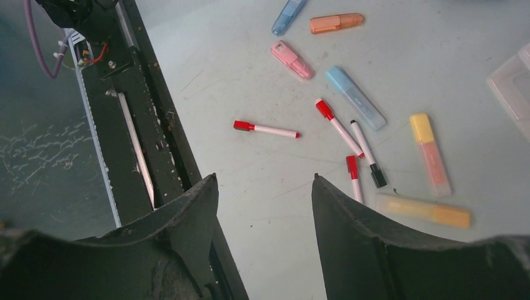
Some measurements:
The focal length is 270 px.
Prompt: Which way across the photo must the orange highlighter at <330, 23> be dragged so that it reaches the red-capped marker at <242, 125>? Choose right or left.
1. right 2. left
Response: 2

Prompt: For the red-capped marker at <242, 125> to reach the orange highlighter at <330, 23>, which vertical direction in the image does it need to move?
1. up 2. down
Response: 1

